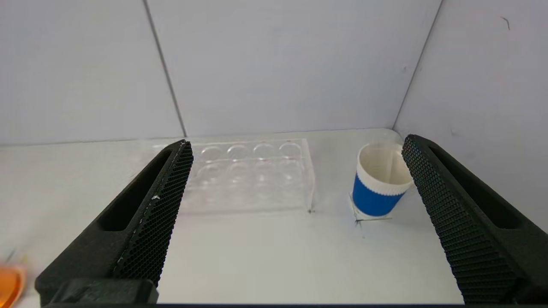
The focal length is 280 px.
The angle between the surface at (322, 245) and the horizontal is 0 degrees.
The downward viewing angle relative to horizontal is 45 degrees.
